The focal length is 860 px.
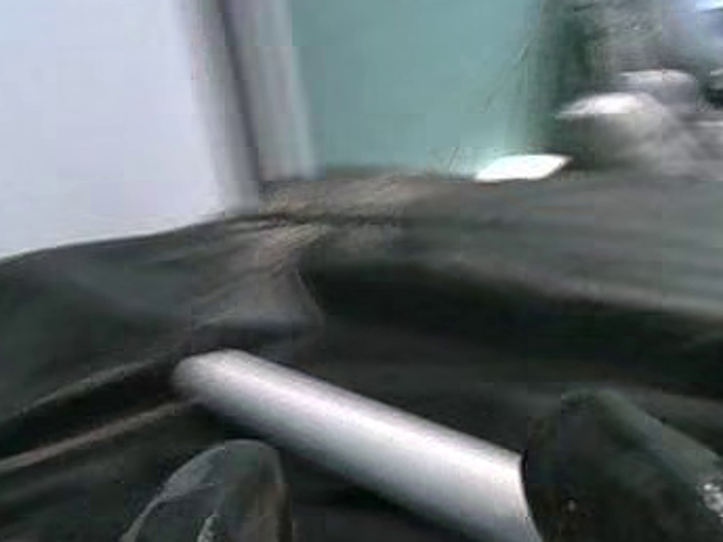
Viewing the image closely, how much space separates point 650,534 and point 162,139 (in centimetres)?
74.4

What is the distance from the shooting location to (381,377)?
425mm

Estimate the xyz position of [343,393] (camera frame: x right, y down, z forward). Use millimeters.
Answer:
(-8, 60, 406)

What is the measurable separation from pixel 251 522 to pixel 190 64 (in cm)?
76.2

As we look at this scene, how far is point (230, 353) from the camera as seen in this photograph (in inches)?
17.94

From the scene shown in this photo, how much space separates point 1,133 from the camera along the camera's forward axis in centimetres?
62.3

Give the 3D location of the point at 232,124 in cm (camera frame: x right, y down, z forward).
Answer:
(-12.4, -13.7, 83.6)

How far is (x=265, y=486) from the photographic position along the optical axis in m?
0.088

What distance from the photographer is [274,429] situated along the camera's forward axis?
40.3 cm

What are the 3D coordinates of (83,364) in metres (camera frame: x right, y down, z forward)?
(-0.152, 0.052, 0.459)

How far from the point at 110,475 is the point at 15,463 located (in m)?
0.053

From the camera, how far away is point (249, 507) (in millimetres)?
80

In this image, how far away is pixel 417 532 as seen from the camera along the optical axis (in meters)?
0.329

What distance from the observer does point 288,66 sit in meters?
0.884

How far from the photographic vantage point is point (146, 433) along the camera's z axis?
41.9 centimetres
